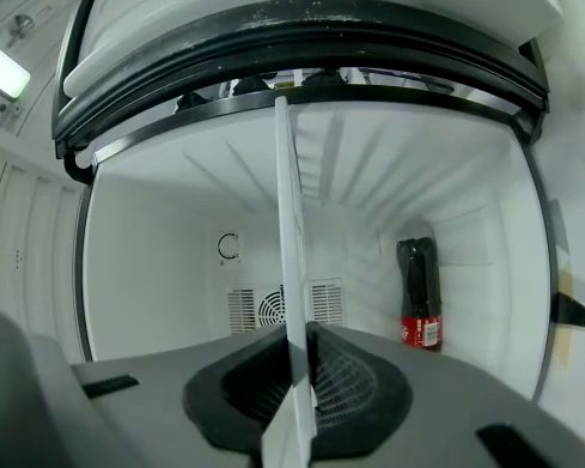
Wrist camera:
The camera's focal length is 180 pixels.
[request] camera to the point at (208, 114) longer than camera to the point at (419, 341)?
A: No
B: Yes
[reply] A
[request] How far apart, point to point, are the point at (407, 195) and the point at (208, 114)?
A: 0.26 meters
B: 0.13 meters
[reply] A
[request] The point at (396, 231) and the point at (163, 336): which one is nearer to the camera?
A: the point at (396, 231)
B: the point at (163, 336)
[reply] B
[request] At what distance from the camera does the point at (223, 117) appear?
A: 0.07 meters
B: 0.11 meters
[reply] B
